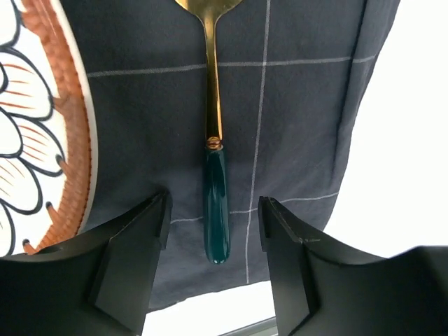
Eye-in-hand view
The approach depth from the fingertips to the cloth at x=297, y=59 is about 3.1 cm.
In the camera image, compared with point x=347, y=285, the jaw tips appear higher.
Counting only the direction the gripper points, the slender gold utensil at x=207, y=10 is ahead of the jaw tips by 2.5 cm.
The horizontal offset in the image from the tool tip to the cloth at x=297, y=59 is 3.8 cm to the right.
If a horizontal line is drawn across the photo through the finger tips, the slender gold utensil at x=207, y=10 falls above it.
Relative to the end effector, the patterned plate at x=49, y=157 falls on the left.
